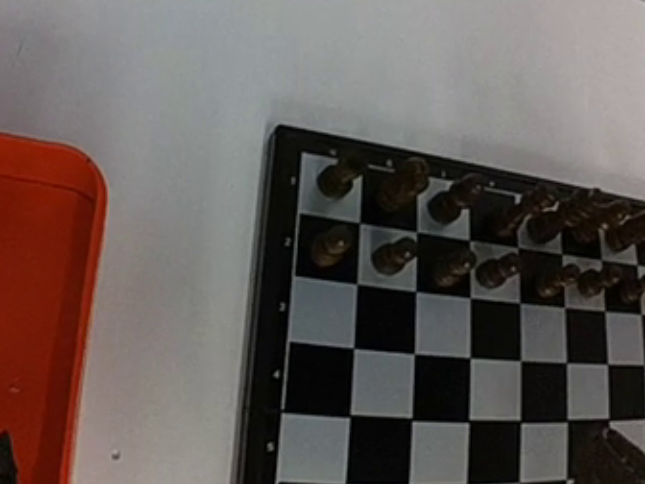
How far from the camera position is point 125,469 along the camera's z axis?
0.273m

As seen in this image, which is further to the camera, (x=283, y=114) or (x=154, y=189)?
(x=283, y=114)

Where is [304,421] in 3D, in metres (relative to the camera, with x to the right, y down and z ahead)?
(-0.008, 0.082, 0.291)

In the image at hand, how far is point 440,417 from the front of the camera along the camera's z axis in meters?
0.311

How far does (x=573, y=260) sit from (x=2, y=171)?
31.2 centimetres

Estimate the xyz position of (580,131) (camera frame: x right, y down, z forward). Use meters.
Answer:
(0.177, -0.071, 0.419)

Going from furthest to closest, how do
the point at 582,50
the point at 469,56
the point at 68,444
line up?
the point at 582,50, the point at 469,56, the point at 68,444

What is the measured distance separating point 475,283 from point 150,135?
18.5cm

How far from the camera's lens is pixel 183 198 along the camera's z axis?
318mm

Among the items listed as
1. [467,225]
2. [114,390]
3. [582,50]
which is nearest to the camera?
[114,390]

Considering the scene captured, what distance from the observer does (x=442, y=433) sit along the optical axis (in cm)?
30.9

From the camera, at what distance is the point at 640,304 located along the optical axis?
374 mm

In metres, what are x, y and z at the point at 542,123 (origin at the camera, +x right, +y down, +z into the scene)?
(0.145, -0.075, 0.409)

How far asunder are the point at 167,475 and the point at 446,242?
0.181 metres

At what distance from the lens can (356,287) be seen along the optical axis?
12.49 inches

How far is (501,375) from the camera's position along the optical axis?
329 mm

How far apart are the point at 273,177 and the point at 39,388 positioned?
0.496 feet

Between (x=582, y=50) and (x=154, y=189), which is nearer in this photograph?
(x=154, y=189)

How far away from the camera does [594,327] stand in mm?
357

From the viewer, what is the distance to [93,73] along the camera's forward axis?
32.0 centimetres

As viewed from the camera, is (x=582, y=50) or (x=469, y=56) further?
(x=582, y=50)

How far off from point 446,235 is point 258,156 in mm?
107

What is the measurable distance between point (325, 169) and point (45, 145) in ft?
0.453
